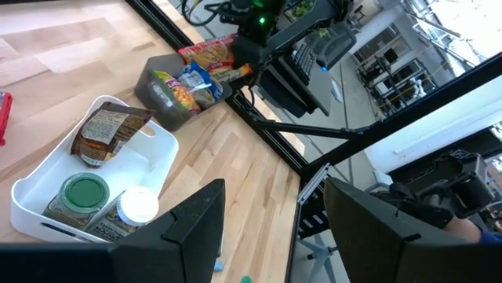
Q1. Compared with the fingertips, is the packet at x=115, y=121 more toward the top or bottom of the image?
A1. The packet at x=115, y=121 is closer to the top edge than the fingertips.

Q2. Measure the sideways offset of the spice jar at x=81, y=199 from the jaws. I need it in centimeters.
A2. Something like 18 cm left.

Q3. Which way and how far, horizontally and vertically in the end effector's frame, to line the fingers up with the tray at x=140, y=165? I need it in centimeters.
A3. It's 21 cm left and 13 cm down.

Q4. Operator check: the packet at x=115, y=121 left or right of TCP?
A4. From what I can see, left.

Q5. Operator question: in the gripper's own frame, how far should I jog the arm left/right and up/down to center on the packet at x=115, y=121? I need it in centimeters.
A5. Go 20 cm left and 4 cm down.

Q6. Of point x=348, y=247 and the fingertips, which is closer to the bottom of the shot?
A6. Point x=348, y=247 is nearer the bottom of the shot than the fingertips.

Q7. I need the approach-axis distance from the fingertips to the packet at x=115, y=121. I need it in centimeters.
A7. Something like 24 cm.

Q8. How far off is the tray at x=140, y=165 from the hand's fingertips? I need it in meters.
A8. 0.39 m from the fingertips.

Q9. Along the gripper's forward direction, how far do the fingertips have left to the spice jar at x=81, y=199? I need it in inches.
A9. 5 in in the pointing direction.

